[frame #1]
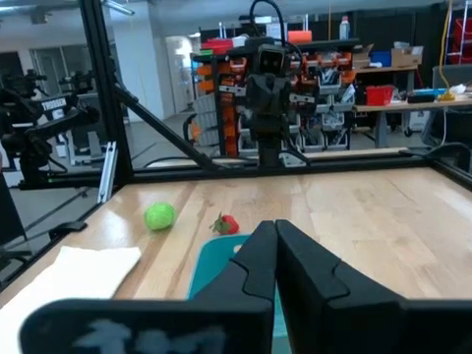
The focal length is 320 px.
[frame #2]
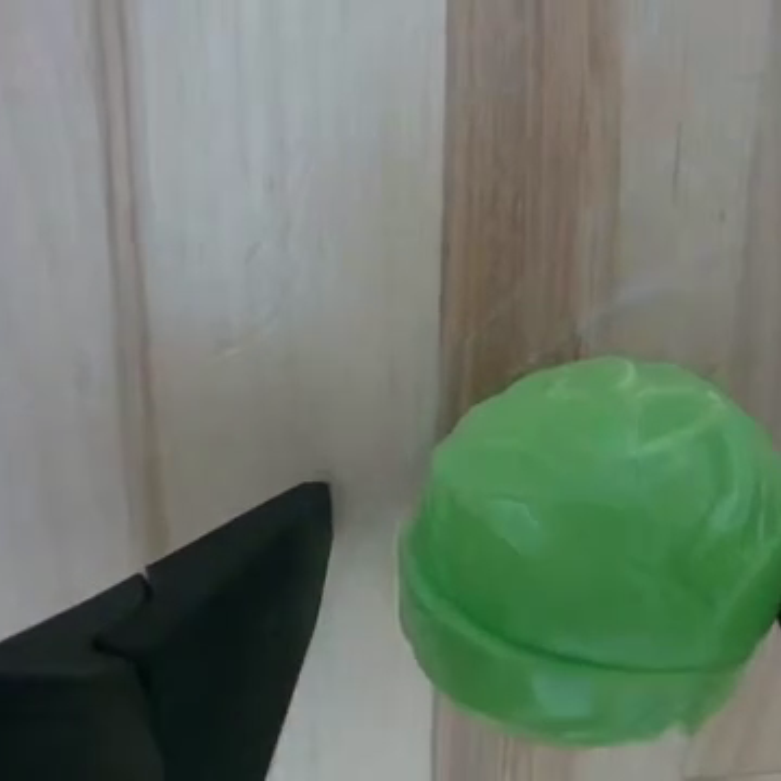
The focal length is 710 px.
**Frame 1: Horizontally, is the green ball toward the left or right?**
left

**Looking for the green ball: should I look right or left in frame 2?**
right

